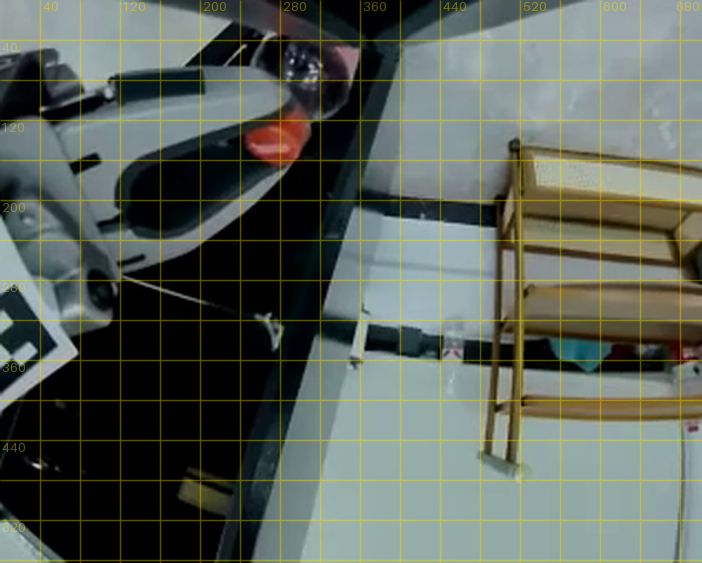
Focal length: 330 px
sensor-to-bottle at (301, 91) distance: 14.5 centimeters
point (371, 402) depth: 107.6 centimeters
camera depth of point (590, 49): 53.2 centimeters
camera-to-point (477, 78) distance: 69.0 centimeters
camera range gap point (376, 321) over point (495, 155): 33.4 centimeters
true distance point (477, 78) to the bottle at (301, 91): 75.9 centimeters
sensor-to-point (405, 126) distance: 88.8 centimeters
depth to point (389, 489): 95.2 centimeters
